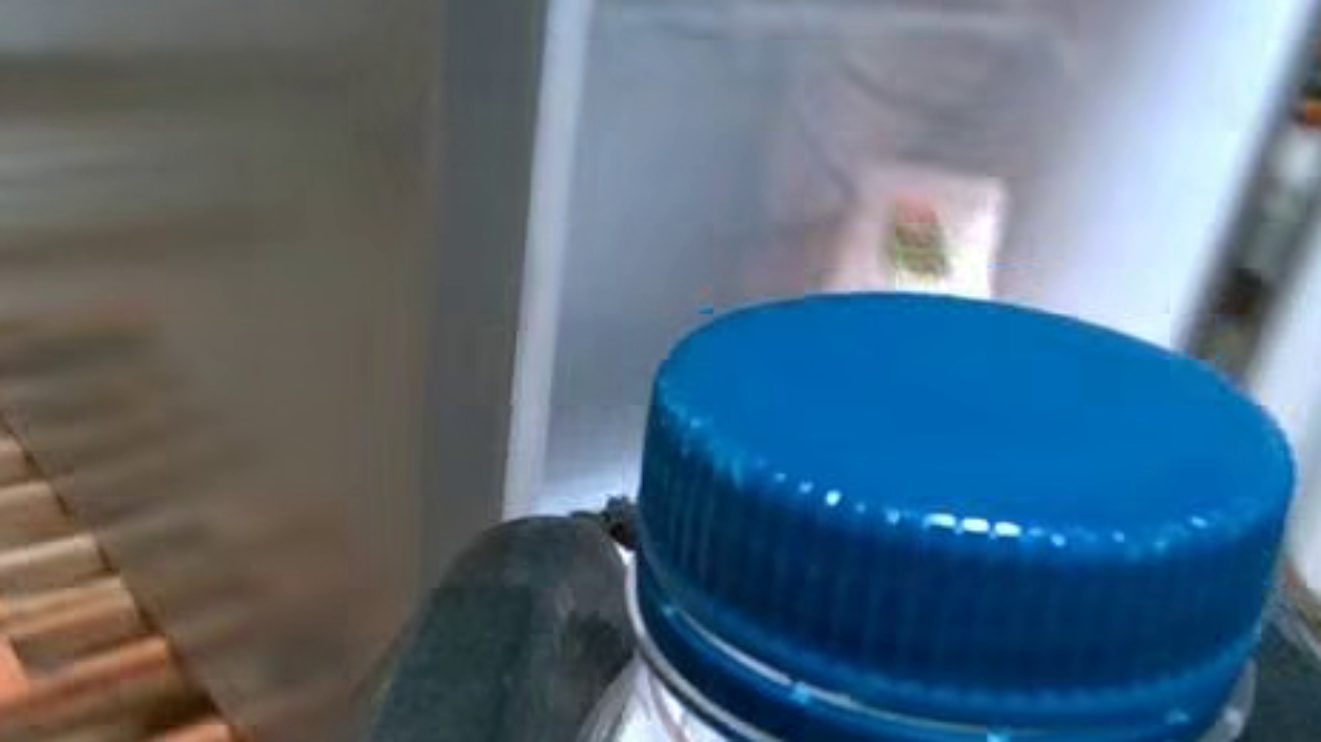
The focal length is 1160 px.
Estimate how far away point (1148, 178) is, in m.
0.49
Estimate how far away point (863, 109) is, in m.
0.55
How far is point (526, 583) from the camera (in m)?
0.08
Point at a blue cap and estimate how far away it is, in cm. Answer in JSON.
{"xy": [957, 537], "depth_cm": 5.5}
